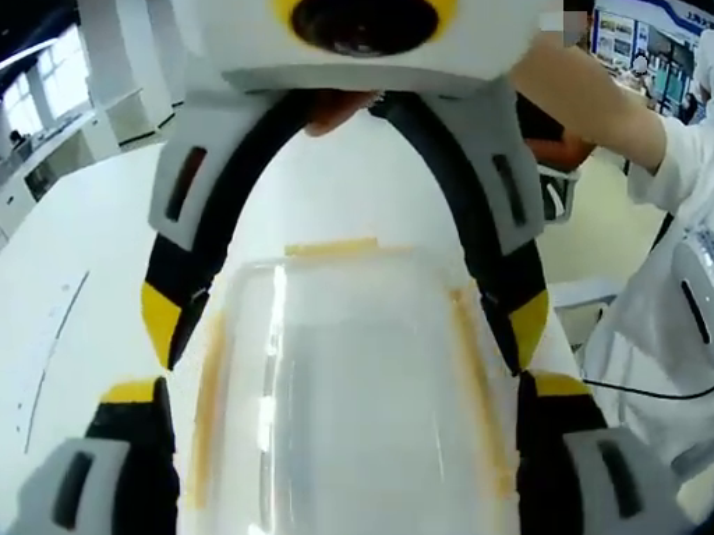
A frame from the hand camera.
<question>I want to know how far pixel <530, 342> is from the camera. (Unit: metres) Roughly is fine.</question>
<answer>About 0.11 m.</answer>
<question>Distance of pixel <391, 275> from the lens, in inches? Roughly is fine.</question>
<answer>About 11 in.</answer>
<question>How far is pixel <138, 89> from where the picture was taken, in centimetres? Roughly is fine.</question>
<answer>About 230 cm.</answer>
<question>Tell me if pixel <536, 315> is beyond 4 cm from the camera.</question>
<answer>Yes.</answer>
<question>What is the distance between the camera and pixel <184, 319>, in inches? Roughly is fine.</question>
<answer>About 4 in.</answer>
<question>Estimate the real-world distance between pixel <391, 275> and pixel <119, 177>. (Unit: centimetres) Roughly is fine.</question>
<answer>About 64 cm.</answer>
